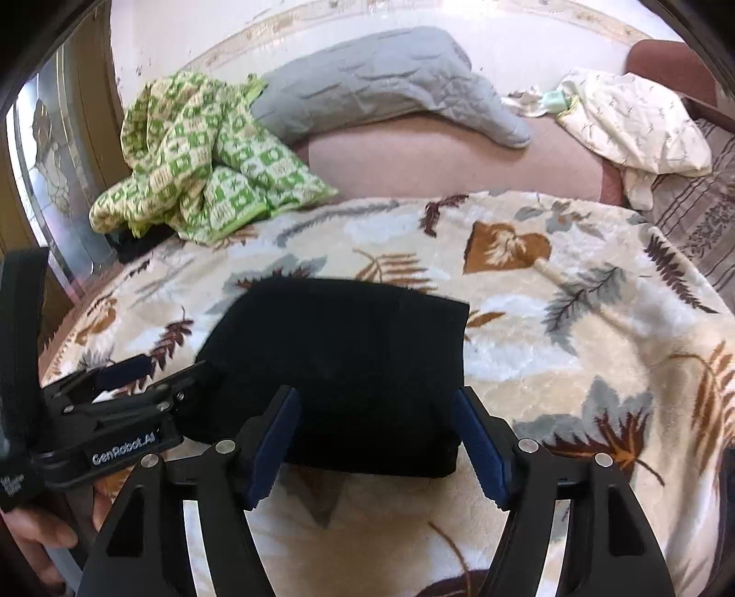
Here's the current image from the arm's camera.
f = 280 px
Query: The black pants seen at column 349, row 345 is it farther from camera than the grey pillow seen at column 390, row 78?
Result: No
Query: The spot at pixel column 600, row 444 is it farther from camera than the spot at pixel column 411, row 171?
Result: No
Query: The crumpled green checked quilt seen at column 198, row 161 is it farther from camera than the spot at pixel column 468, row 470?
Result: Yes
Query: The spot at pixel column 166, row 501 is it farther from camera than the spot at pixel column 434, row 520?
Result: No
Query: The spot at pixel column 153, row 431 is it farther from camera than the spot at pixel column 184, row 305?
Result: No
